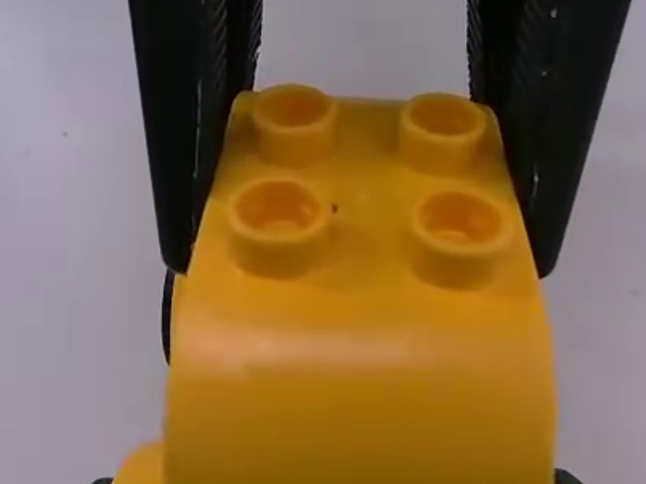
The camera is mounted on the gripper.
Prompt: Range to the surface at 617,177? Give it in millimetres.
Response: 164 millimetres from the camera.

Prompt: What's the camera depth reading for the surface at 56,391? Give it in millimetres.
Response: Its depth is about 118 millimetres.

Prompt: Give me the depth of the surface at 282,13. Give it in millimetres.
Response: 220 millimetres from the camera.

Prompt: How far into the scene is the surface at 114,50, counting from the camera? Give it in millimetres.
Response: 202 millimetres, roughly.

